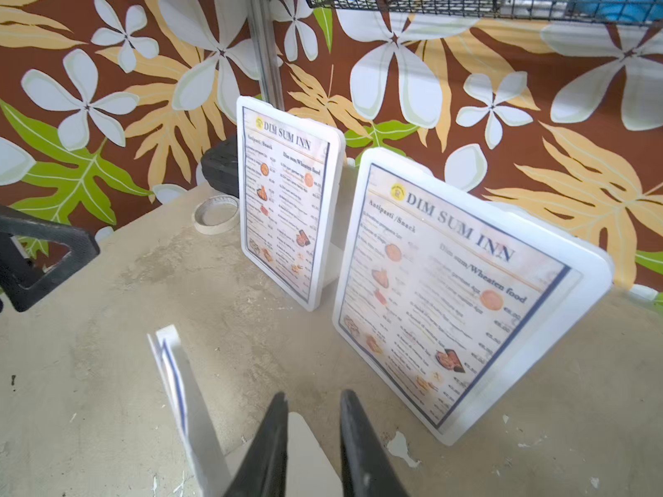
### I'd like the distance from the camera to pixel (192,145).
60.4 centimeters

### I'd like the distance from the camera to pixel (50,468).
26.7 centimeters

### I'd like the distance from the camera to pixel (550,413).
29.8 centimeters

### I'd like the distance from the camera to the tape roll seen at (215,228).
48.0 centimeters

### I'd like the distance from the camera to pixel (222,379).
32.2 centimeters

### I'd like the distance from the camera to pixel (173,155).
58.2 centimeters

